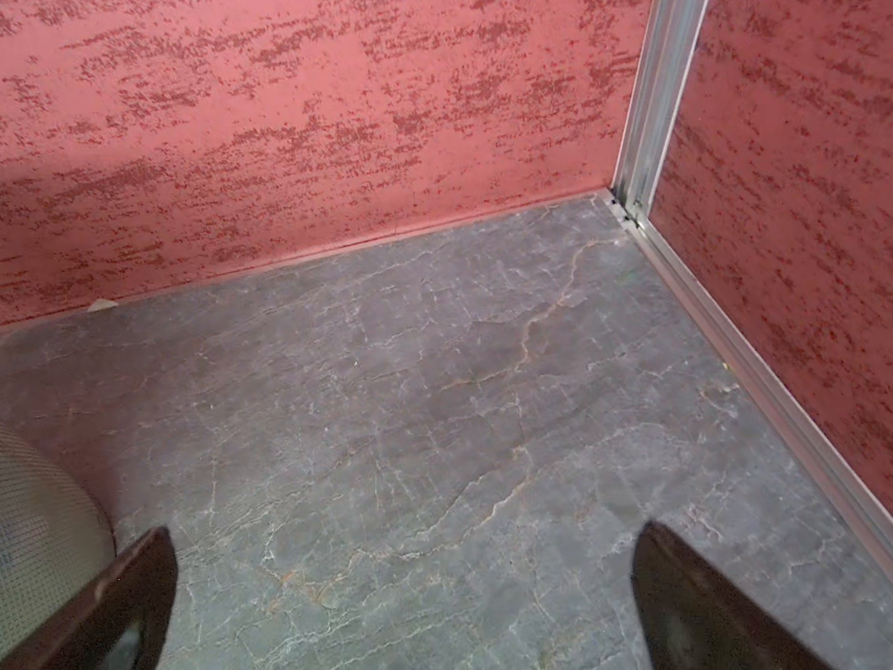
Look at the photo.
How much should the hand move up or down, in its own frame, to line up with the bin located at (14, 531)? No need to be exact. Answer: down 14 cm
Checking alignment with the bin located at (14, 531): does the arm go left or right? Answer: left
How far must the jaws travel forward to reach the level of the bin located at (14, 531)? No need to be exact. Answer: 11 cm
